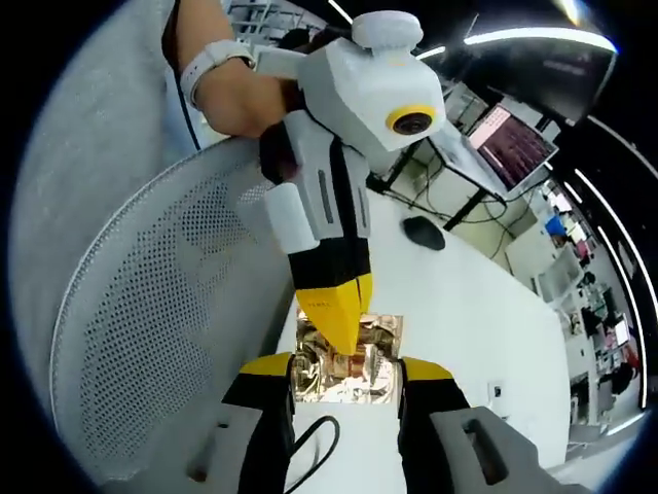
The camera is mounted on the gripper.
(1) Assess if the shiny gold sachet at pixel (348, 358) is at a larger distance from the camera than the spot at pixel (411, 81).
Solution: Yep
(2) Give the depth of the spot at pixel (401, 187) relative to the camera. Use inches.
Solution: About 75.1 in
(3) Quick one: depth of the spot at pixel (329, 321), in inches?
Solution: About 4.0 in
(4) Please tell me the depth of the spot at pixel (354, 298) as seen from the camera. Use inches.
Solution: About 4.3 in
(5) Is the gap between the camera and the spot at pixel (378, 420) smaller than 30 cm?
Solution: Yep
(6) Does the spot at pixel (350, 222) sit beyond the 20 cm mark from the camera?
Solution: Nope
